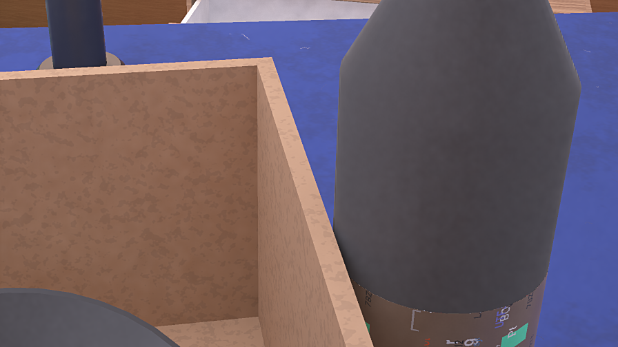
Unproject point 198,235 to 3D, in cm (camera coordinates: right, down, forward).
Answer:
(-6.2, 3.5, 56.2)

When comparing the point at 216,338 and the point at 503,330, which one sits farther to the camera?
the point at 216,338

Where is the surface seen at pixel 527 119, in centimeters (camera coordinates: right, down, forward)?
(7.3, -1.8, 33.2)

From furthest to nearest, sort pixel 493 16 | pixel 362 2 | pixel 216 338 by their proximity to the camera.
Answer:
pixel 362 2, pixel 216 338, pixel 493 16

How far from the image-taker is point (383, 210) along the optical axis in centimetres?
35.6

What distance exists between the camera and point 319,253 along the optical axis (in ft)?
1.227

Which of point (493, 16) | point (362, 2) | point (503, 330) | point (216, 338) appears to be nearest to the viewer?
point (493, 16)

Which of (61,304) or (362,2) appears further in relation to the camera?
(362,2)

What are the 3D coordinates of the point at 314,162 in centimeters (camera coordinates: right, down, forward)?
(0.4, -0.9, 76.4)

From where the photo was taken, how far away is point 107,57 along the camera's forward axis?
834 mm

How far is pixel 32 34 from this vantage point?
95.8 cm

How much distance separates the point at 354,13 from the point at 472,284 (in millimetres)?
1416

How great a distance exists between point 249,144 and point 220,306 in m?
0.111

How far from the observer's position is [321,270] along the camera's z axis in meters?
0.367

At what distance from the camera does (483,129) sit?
328mm

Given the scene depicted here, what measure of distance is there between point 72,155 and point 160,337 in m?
0.133

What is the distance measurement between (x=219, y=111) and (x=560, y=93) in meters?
0.227

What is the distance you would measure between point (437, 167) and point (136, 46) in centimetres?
64.7

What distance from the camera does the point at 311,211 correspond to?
39.8 centimetres

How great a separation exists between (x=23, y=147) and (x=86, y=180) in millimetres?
38

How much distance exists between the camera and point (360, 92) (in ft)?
1.137

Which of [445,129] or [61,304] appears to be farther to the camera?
[61,304]

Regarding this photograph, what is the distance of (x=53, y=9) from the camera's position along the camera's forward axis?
77.5 cm
